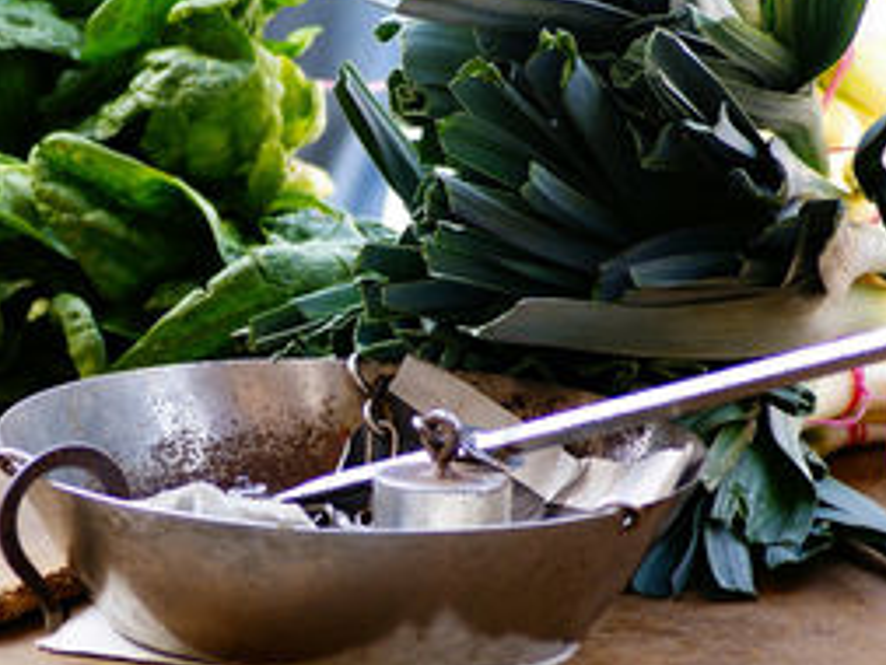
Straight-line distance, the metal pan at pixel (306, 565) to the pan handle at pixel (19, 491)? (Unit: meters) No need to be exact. Around 0.15m, point to point.
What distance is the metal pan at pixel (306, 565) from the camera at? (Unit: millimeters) Looks like 1240mm.
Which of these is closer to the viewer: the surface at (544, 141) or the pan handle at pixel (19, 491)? The pan handle at pixel (19, 491) is in front.
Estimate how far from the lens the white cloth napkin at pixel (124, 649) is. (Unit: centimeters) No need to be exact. Maybe 135cm.
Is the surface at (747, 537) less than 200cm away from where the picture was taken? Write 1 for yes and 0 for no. 1
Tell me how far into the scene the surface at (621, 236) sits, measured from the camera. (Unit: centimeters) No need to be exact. The camera is 152cm from the surface at (621, 236).
